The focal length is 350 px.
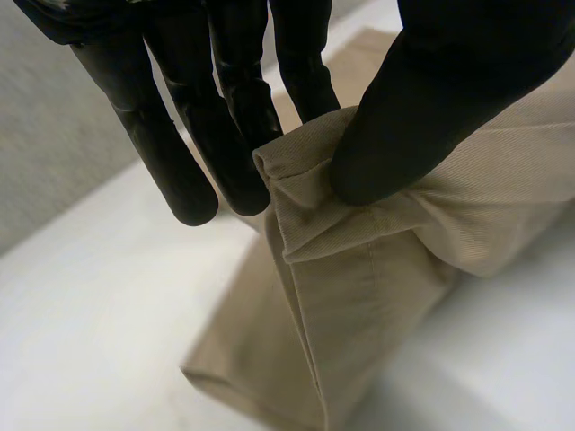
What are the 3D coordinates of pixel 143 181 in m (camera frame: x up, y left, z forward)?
(0.065, 0.256, 0.621)

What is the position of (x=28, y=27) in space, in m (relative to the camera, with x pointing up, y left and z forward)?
(0.309, 0.419, 0.564)

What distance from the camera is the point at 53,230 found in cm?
62.8

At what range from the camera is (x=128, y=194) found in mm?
608

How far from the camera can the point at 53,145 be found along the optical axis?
633 mm

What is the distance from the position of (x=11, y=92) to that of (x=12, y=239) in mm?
264

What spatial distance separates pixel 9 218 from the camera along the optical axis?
63.6 cm

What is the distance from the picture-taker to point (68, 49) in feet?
1.966

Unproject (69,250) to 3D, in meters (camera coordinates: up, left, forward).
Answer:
(-0.051, 0.339, 0.543)

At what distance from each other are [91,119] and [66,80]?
0.074 metres

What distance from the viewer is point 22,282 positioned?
0.526 metres

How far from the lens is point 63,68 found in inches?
23.79

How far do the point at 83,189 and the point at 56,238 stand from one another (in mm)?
124

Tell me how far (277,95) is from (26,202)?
0.498m

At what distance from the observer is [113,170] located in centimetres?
69.8

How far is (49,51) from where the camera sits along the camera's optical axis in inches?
23.12

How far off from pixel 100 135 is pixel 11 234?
0.245 metres
